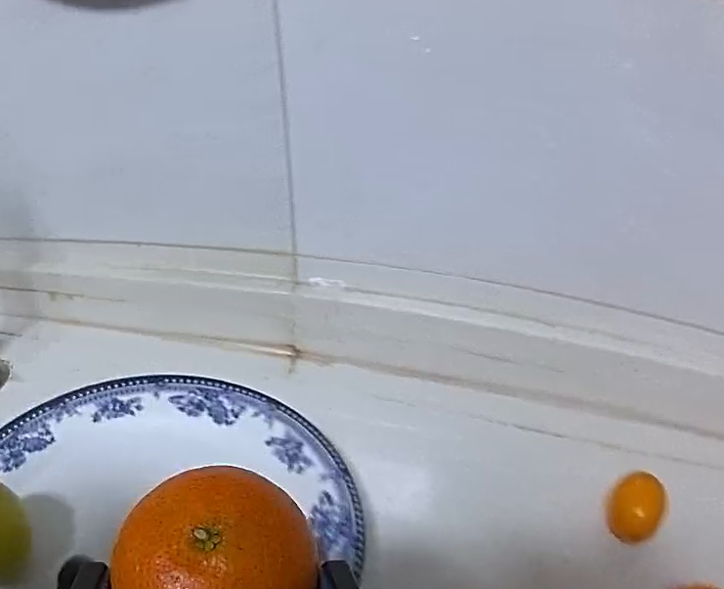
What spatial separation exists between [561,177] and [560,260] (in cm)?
4.8

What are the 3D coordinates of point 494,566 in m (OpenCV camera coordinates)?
(0.066, 0.119, 0.254)

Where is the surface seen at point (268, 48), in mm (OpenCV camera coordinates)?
(-43, -133, 302)

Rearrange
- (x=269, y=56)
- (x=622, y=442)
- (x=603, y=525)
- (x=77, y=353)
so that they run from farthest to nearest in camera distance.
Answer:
(x=77, y=353)
(x=622, y=442)
(x=269, y=56)
(x=603, y=525)

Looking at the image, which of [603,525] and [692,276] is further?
[692,276]

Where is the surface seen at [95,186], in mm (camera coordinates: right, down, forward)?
(-170, -77, 367)

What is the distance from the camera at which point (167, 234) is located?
1.235 ft

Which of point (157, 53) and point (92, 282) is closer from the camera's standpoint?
point (157, 53)

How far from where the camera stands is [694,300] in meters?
0.318

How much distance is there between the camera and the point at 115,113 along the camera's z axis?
1.104ft

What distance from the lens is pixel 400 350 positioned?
366 millimetres

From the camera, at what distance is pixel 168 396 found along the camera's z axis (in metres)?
0.325

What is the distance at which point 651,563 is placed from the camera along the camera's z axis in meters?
0.256

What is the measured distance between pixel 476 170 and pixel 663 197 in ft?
0.343

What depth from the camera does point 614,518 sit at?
10.51 inches

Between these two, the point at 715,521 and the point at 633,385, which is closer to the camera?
the point at 715,521

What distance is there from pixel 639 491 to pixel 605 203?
14.6 cm

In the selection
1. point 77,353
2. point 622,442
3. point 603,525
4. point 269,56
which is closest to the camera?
point 603,525

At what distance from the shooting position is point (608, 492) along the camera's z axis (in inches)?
11.61

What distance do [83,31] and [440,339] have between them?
0.914 ft

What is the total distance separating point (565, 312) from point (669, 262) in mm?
71

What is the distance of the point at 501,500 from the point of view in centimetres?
28.8

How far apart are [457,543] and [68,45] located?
1.150 ft
